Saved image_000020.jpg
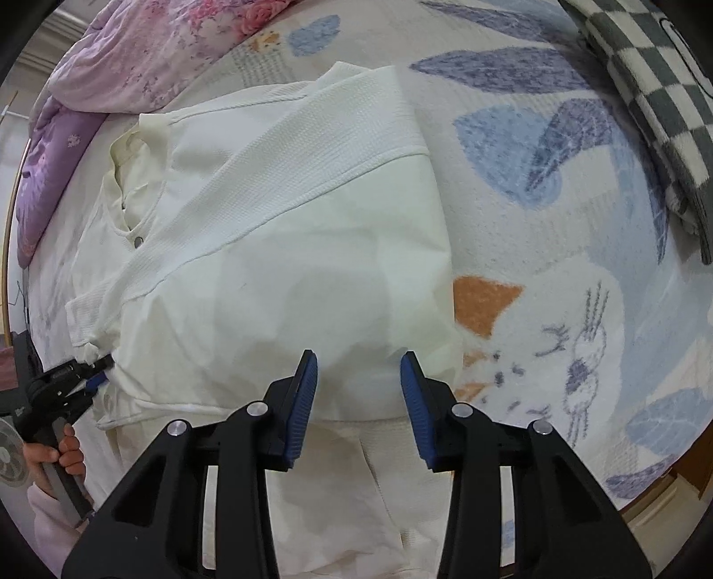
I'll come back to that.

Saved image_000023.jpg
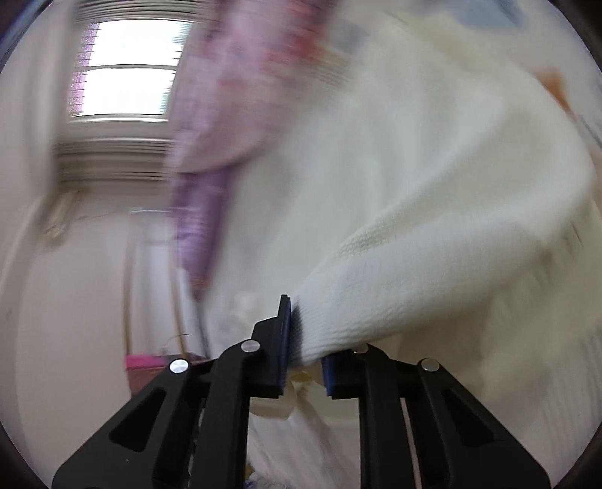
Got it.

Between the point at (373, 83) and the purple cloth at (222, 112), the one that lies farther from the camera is the purple cloth at (222, 112).
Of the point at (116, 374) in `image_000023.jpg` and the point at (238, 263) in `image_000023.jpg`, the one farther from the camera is the point at (116, 374) in `image_000023.jpg`.
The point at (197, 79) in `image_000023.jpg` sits 0.448 m from the camera.
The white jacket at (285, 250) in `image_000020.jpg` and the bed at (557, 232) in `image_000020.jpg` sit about 0.197 m from each other.
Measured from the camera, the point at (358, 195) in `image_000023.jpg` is 0.255 m away.
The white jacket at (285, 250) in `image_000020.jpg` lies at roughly 0.176 m from the camera.
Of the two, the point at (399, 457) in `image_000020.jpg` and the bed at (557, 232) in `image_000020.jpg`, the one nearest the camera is the bed at (557, 232) in `image_000020.jpg`.
